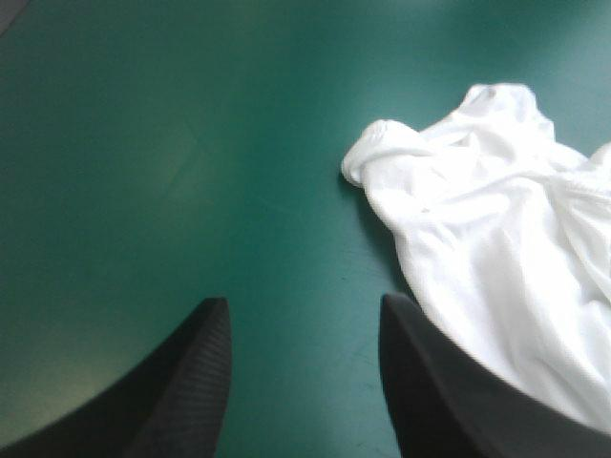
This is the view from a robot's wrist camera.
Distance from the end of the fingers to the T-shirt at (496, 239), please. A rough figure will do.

Roughly 8 inches.

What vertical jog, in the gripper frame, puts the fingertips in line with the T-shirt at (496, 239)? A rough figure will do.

2 inches down.

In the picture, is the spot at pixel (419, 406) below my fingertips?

Yes.

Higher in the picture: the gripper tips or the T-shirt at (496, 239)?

The T-shirt at (496, 239).

